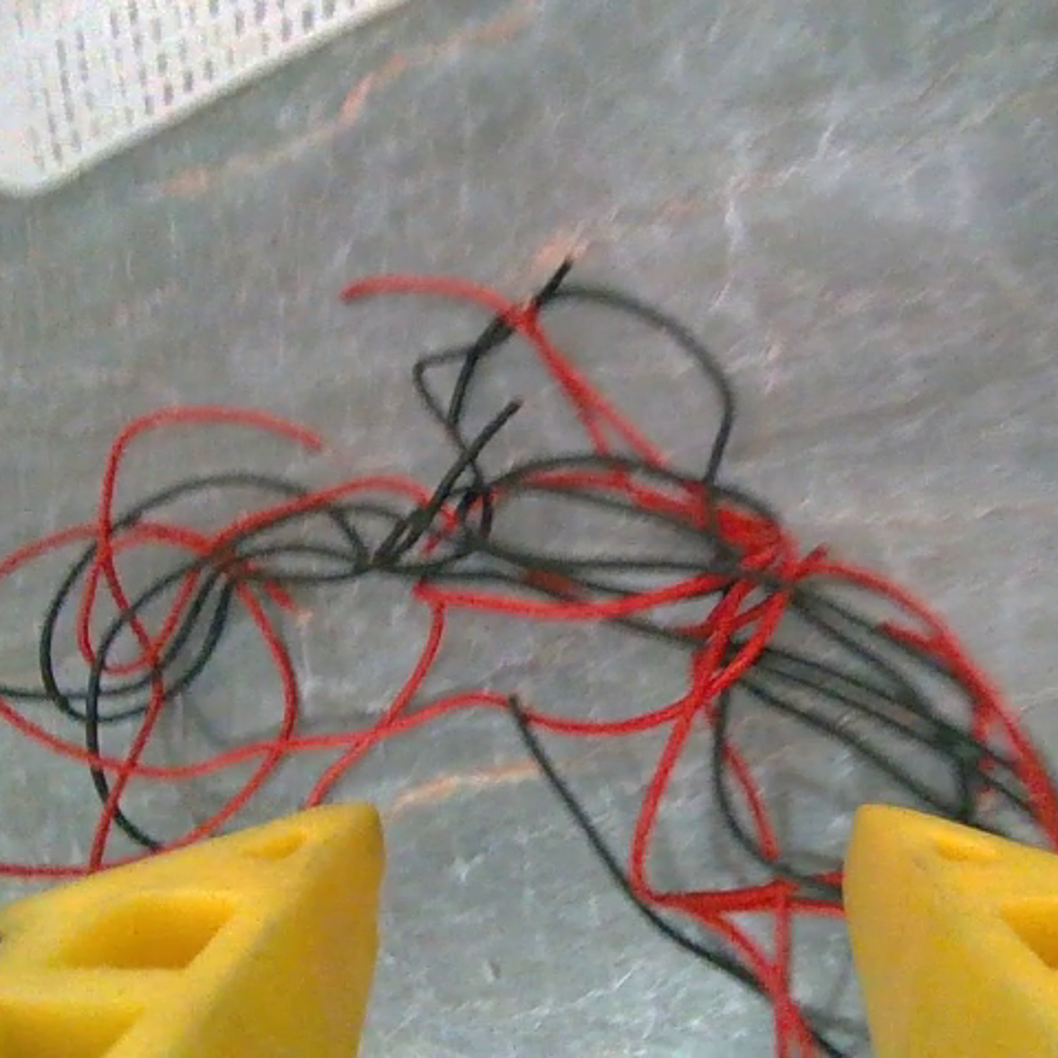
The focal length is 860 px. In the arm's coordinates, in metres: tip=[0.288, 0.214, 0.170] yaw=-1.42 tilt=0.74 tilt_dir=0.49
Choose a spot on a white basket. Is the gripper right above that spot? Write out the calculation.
White basket: pixel (20, 89)
Going straight down, the gripper lands at: (781, 777)
Offset right in the image ~ -0.247 m
Offset up in the image ~ 0.232 m
Image right, in the arm's axes = (cos(yaw), sin(yaw)) = (cos(-1.42), sin(-1.42)) = (0.150, -0.989)
Image up, in the arm's axes = (-sin(yaw), cos(yaw)) = (0.989, 0.150)
Move = offset right * image right + offset up * image up = -0.247 * (0.150, -0.989) + 0.232 * (0.989, 0.150) = (0.192, 0.279) m
New position = tip + move = (0.288, 0.214) + (0.192, 0.279) = (0.480, 0.493) m
Distance to move = sqrt(0.192**2 + 0.279**2) = 0.339 m
Lined up (within 0.02 m)? 0.339 >= 0.02, so no
